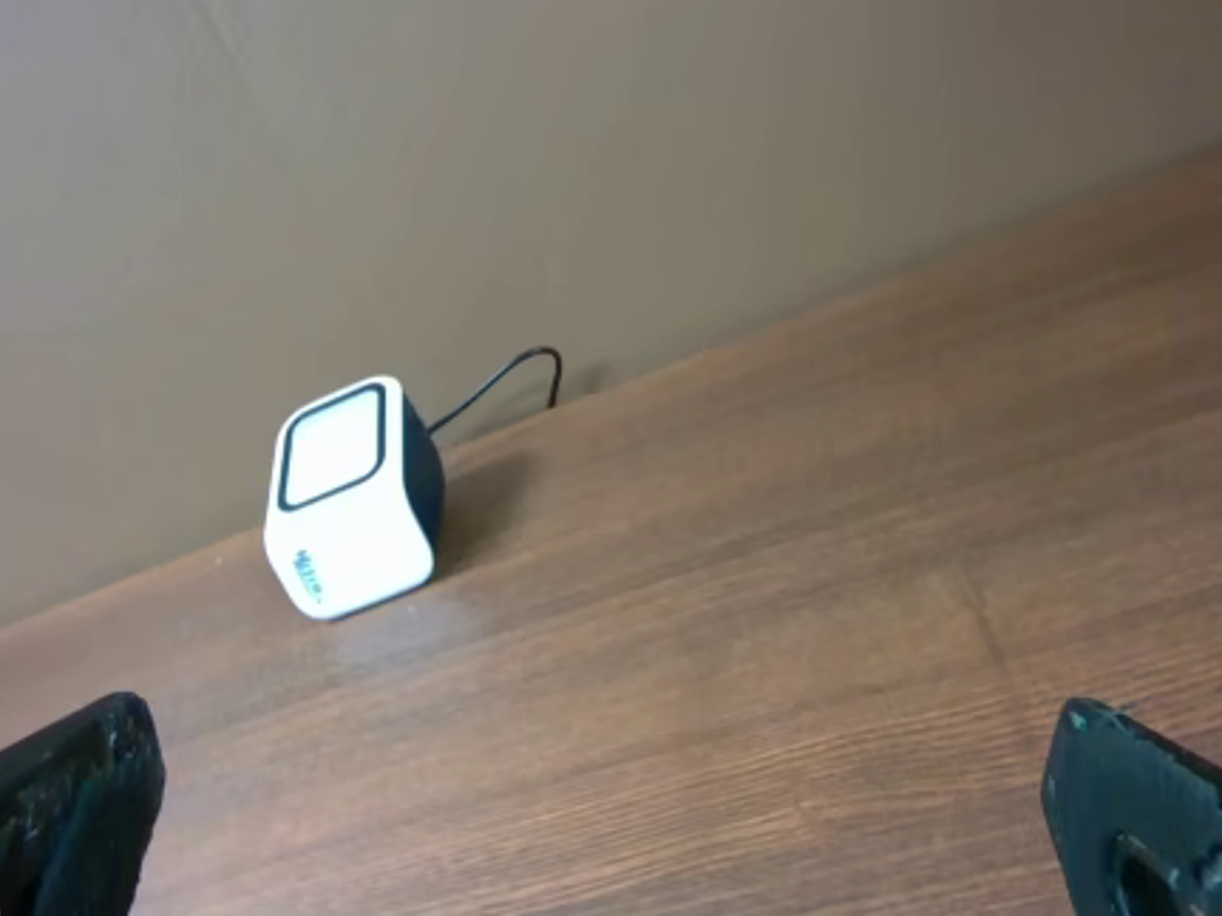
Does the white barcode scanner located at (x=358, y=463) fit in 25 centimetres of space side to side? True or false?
true
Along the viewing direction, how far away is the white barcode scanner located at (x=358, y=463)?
about 52.1 centimetres
